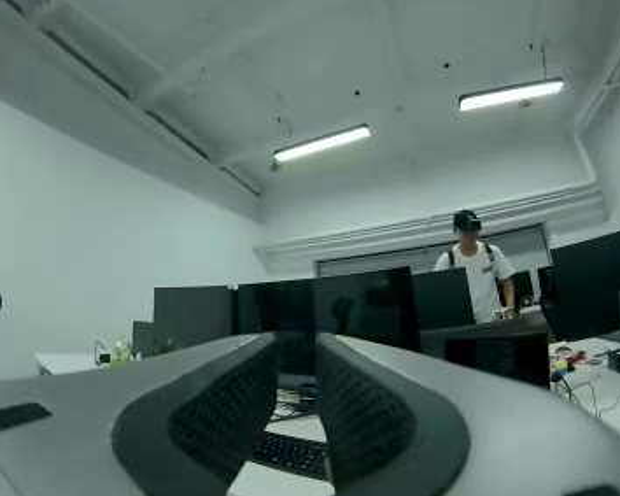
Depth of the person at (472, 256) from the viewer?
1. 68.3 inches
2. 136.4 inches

1

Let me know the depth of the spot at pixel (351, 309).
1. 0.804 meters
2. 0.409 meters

1

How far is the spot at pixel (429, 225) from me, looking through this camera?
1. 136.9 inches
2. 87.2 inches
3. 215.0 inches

1

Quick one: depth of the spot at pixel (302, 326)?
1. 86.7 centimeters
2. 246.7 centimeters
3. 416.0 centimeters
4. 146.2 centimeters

1

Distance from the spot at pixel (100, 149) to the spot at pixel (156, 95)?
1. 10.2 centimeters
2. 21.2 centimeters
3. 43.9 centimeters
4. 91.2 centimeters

4

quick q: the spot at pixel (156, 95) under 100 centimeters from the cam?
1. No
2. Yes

1

